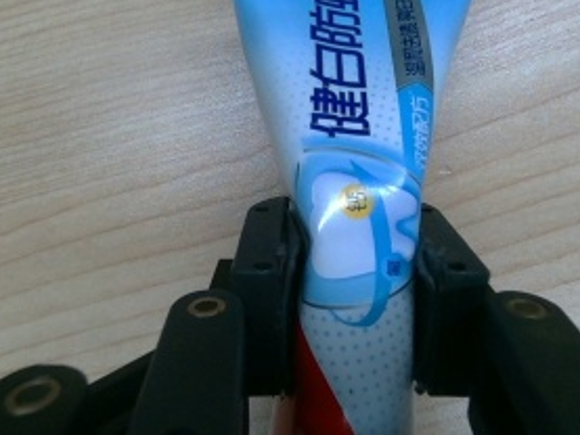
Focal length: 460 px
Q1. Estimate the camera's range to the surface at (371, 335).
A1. 3.0 inches

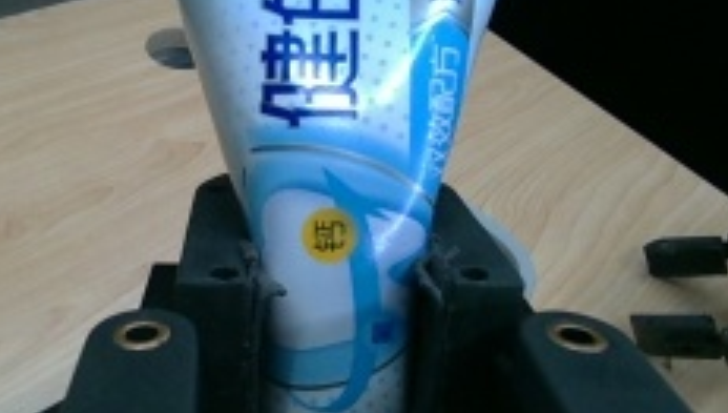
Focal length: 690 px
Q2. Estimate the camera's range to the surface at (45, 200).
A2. 13.9 inches

